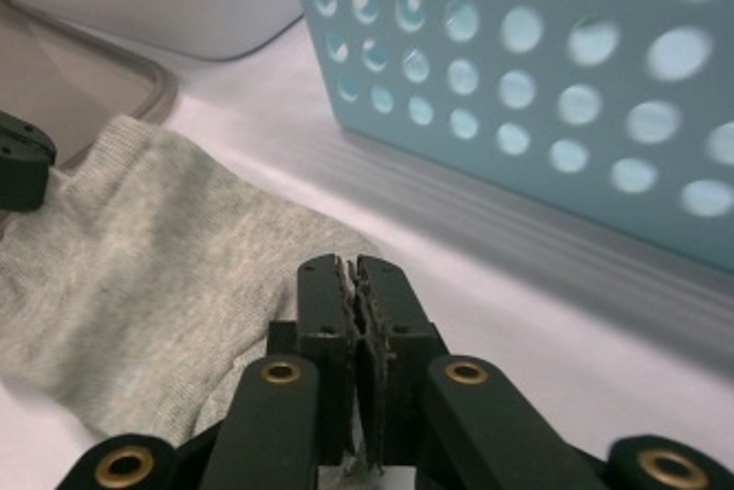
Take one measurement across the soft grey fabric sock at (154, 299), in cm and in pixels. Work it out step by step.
True span: about 8.3 cm
Edge pixels: (84, 420), (228, 172)
Span in pixels = sqrt((228 - 84)^2 + (420 - 172)^2) = 287 px
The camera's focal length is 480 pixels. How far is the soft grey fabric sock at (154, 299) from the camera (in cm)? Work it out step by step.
Depth = focal length * true span / span in pixels = 480 * 8.3 / 287 = 13.9 cm
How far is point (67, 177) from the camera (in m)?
0.15
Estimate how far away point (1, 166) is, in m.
0.14
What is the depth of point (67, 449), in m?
0.13
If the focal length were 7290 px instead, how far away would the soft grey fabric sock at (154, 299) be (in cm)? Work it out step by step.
Depth = focal length * true span / span in pixels = 7290 * 8.3 / 287 = 210.8 cm
